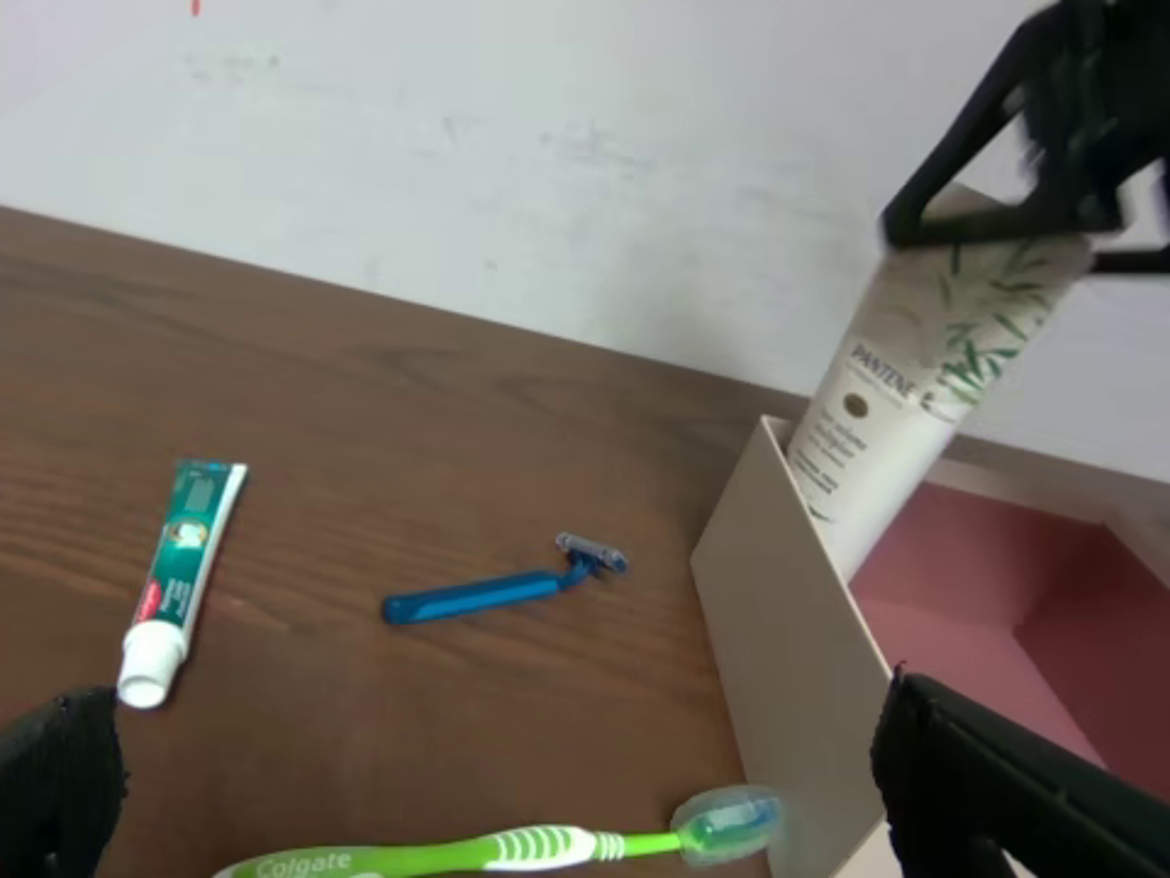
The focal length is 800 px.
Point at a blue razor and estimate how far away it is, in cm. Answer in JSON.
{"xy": [415, 608], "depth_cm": 33.3}
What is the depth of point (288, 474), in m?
0.401
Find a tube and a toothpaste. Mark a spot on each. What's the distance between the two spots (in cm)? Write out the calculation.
Tube: pixel (956, 306), depth ≈ 28.1 cm
Toothpaste: pixel (210, 479), depth ≈ 35.7 cm
Gap in the image plane ≈ 30.0 cm
Depth gap = 35.7 - 28.1 = 7.6 cm
Distance = sqrt(gap in the image plane^2 + depth gap^2) = sqrt(30.0^2 + 7.6^2) = 30.9 cm
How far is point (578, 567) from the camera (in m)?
0.386
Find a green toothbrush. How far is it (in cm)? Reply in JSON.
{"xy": [725, 830], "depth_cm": 26.9}
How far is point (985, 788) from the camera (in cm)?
7.5
